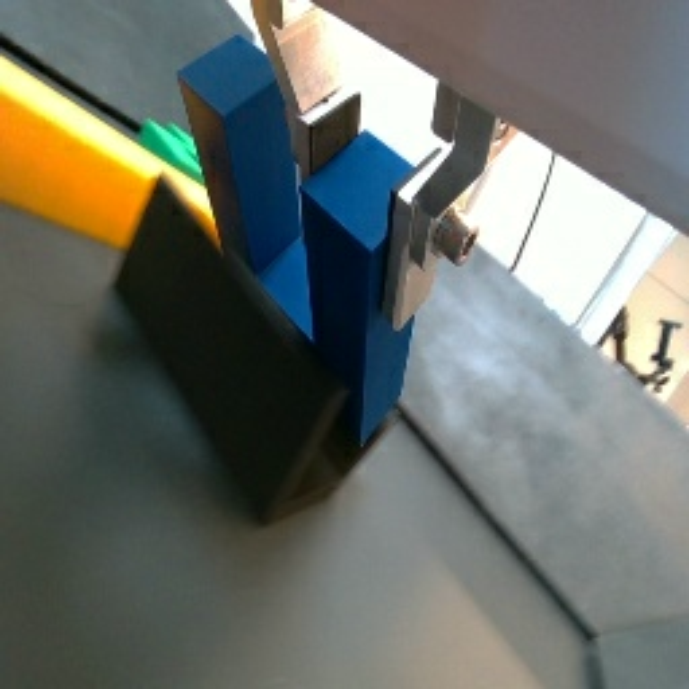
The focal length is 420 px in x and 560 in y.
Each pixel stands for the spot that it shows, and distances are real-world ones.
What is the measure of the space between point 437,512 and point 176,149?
309mm

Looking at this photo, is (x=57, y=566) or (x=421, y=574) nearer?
(x=57, y=566)

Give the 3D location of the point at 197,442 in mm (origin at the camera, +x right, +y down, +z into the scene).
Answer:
(-54, 28, 163)

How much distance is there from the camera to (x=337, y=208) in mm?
124

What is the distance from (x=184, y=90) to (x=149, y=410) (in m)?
0.091

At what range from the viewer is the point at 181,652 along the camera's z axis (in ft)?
0.337

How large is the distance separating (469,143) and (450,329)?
0.329 meters

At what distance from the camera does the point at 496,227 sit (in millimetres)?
824

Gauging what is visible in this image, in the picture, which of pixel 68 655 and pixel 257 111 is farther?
pixel 257 111

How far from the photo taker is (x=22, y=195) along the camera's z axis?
0.192 metres

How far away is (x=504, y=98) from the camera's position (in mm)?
69

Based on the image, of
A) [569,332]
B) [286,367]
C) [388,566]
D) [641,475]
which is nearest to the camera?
[286,367]

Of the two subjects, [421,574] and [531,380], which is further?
[531,380]

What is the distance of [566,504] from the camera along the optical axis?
0.341 meters

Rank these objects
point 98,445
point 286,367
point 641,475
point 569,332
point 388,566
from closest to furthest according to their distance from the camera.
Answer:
point 98,445 → point 286,367 → point 388,566 → point 641,475 → point 569,332

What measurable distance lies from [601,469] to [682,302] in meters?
1.650

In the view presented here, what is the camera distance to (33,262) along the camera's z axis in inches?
6.81

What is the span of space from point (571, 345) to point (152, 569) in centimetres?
42.2

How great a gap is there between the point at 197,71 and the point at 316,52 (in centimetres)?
6.0

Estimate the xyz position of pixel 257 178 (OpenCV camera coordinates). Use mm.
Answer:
(-32, -51, 169)

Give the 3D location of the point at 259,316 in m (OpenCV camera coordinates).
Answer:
(-0.029, -0.009, 0.160)

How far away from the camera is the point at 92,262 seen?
0.204 metres

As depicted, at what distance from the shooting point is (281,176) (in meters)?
0.181
